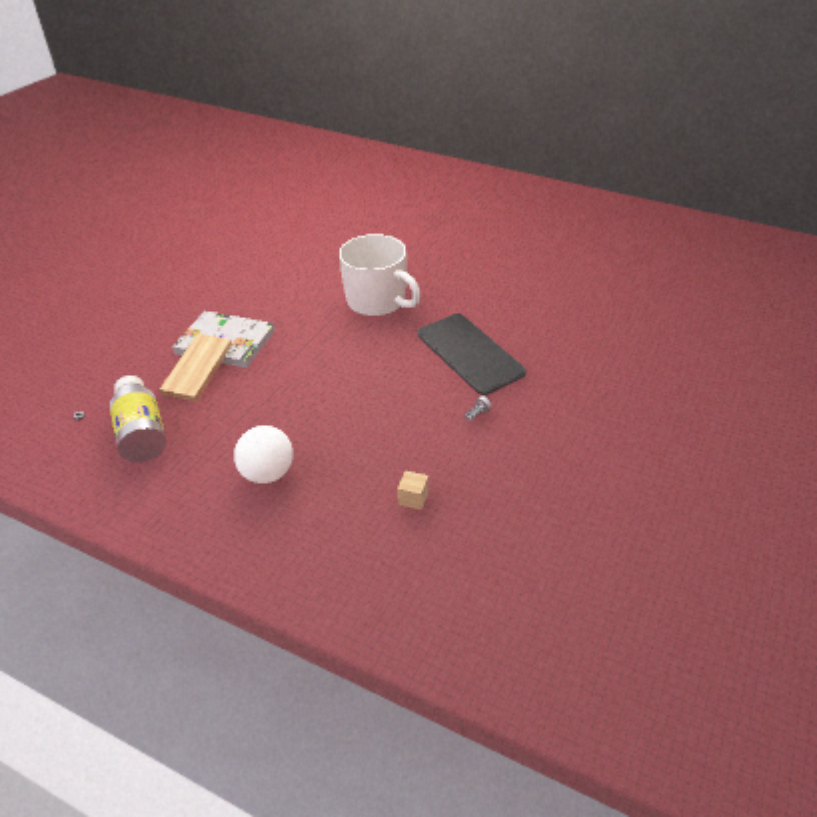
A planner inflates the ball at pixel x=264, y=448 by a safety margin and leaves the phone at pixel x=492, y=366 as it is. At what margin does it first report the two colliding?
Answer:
21.9 cm
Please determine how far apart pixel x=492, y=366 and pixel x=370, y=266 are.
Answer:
24.7 cm
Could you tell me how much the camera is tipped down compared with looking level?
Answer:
44°
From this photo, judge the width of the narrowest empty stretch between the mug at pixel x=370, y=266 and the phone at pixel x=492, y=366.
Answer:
2.8 cm
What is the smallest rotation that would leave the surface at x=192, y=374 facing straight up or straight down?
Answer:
10°
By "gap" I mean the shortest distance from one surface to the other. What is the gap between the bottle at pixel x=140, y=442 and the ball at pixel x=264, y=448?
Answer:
8.2 cm
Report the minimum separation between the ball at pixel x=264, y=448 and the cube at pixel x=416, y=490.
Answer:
11.3 cm
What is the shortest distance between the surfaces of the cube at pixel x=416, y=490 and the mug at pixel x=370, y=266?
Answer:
27.1 cm
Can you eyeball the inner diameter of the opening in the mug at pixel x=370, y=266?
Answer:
8.2 cm
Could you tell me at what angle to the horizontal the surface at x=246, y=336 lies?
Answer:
1°
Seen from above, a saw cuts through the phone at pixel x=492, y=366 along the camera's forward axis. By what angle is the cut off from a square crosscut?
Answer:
58°
